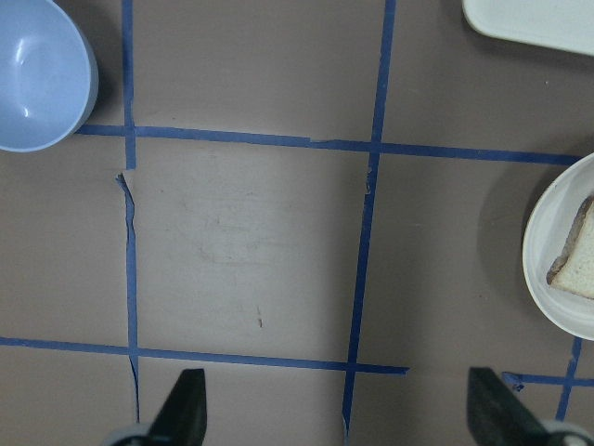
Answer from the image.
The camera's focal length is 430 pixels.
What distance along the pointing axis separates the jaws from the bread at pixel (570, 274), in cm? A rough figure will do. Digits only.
26
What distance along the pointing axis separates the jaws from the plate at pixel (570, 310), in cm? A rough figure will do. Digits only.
28
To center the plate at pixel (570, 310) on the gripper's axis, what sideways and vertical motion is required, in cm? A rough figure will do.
right 26; down 6
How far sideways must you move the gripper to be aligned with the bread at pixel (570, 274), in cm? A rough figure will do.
right 25
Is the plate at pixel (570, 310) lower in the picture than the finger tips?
no
